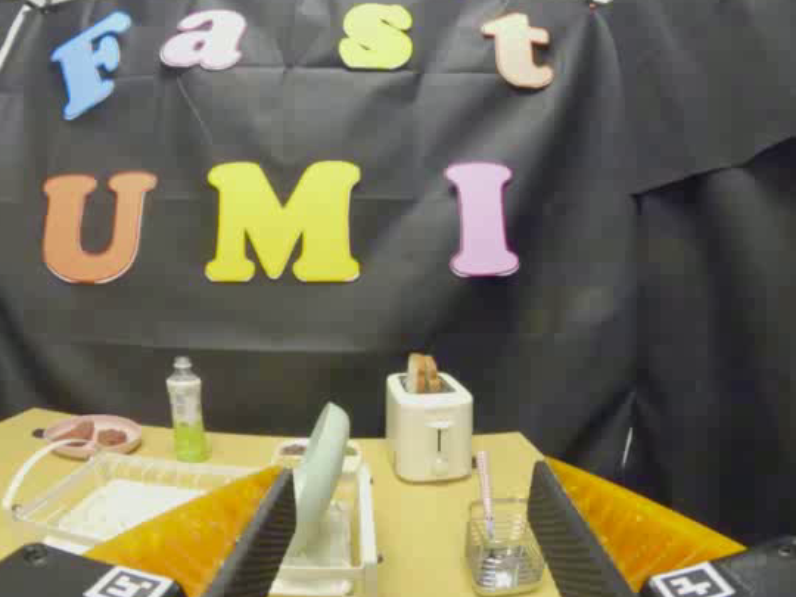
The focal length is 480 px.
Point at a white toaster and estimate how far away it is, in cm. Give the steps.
Pixel: (431, 425)
Edges: (386, 426), (470, 426)
Apparent size = 470 - 386 = 84 px
Actual size: about 13.2 cm
Depth = focal length * actual size / apparent size = 480 * 13.2 / 84 = 75.4 cm
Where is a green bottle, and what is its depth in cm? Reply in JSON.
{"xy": [186, 413], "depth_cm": 73.4}
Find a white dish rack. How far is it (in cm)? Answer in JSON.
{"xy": [361, 569], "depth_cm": 36.0}
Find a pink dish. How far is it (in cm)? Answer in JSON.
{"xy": [93, 434], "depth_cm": 72.8}
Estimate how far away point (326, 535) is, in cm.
49.9
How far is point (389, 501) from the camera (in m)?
0.631
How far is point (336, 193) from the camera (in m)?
1.053
